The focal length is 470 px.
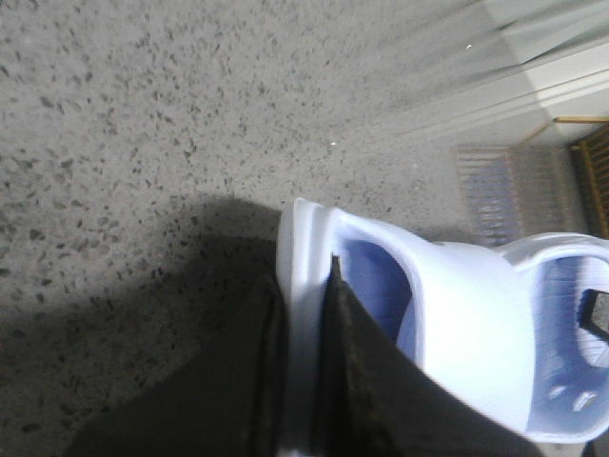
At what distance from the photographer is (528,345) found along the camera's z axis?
7.87 inches

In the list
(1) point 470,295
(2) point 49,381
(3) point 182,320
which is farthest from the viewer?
(1) point 470,295

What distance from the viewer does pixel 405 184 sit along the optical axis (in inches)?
12.06

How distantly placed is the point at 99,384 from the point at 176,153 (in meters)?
0.071

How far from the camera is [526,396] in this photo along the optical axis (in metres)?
0.195

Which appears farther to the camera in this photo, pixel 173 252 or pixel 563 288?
pixel 563 288

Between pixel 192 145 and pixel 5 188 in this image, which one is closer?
pixel 5 188

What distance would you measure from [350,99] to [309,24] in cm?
4.6

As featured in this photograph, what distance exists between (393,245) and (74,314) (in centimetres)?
9.9

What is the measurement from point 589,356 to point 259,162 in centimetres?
27.3

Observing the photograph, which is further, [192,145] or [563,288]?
[563,288]

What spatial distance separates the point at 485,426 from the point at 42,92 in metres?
0.122

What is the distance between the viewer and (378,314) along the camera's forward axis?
0.608 feet

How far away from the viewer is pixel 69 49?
0.128 meters

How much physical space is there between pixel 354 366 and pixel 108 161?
91 millimetres

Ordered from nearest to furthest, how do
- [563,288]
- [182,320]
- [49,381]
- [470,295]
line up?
[49,381], [182,320], [470,295], [563,288]

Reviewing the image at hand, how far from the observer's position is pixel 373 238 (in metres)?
0.161

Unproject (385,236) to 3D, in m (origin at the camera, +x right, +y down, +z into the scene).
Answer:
(0.028, 0.010, 0.161)

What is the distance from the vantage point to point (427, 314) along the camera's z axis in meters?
0.160

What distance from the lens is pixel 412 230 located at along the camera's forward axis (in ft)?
0.979

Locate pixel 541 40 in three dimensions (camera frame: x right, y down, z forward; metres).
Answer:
(0.431, -0.304, 0.858)

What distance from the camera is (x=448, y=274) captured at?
176mm

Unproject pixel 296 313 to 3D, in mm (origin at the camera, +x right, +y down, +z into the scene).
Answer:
(-2, 26, 115)
